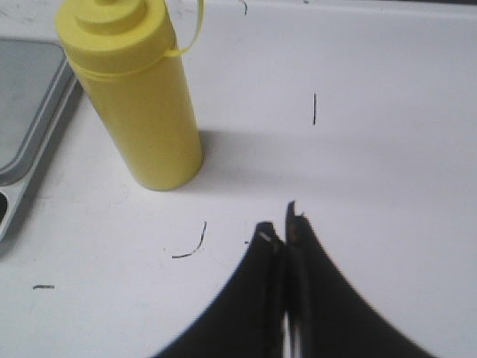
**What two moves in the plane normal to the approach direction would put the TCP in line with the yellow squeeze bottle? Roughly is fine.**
left: 9 centimetres, then up: 4 centimetres

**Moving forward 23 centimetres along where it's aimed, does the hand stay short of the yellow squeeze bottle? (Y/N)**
N

